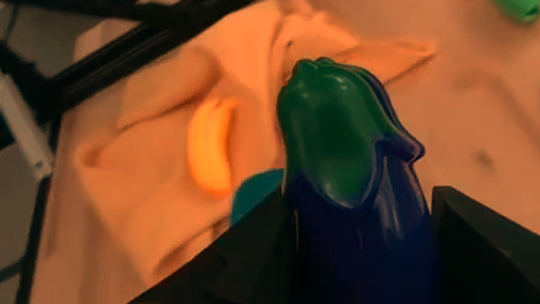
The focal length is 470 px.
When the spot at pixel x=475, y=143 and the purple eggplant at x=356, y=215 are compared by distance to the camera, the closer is the purple eggplant at x=356, y=215.
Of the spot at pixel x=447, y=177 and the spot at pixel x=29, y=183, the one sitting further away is the spot at pixel x=29, y=183.
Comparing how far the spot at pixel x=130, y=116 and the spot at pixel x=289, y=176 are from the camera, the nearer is the spot at pixel x=289, y=176.
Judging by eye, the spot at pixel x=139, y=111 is 21.0 inches from the camera.
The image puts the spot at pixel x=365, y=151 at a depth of 3.4 inches.
